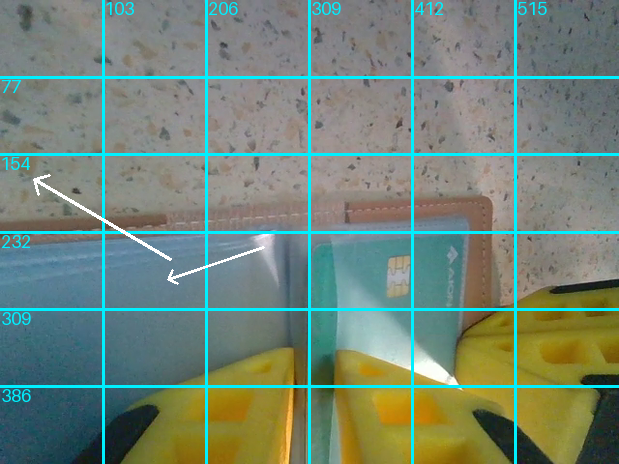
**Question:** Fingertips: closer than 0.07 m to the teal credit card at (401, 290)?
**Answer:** yes

